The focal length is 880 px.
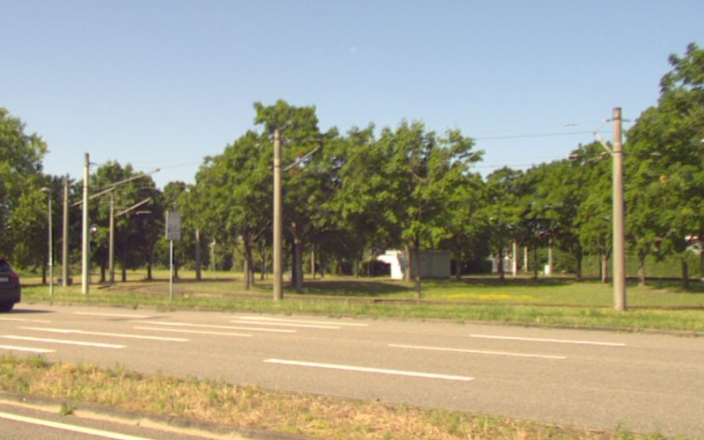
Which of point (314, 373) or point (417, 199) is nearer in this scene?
point (314, 373)

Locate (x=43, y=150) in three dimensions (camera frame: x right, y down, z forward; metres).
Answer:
(-25.35, -5.62, 69.58)

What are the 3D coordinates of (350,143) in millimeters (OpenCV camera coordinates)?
(-211, -3682, 44058)

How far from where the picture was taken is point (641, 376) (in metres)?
12.3

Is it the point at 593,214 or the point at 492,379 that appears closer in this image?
the point at 492,379

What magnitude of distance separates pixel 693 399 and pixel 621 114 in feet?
79.3

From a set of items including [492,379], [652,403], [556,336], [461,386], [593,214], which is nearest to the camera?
[652,403]

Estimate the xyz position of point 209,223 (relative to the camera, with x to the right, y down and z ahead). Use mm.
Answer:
(-8063, 203, 49215)

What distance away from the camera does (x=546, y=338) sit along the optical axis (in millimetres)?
19548

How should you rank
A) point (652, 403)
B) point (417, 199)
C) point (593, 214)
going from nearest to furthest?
point (652, 403) → point (417, 199) → point (593, 214)

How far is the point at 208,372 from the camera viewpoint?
36.4 ft

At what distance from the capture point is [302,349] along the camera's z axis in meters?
14.9

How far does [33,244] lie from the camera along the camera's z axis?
234 ft

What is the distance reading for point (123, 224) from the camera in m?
70.8

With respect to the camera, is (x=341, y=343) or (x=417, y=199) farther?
(x=417, y=199)

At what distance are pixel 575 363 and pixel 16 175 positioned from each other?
6661 centimetres

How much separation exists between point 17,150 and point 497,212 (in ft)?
139

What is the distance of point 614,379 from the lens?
11876 millimetres

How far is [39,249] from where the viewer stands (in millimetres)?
71576

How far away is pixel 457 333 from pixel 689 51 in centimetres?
2998

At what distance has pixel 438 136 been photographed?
42325 mm

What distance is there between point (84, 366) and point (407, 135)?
112ft

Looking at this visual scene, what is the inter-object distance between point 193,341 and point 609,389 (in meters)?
8.05
